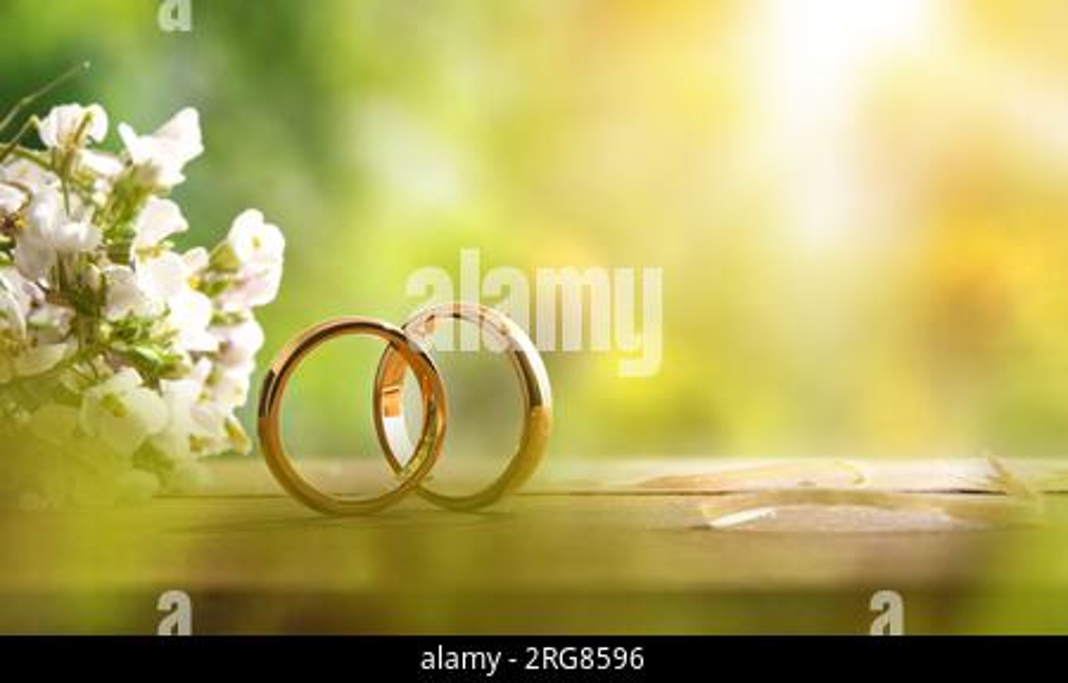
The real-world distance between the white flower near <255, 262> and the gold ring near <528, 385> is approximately 3.4 cm.
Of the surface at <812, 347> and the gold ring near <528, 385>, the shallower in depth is the gold ring near <528, 385>.
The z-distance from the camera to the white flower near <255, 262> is 26.3 cm.
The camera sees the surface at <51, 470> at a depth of 26.1 cm.
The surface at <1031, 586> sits 24.8 cm from the camera.
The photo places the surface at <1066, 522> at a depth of 26.6 cm.
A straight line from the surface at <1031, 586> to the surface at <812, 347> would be 6.6 cm long.
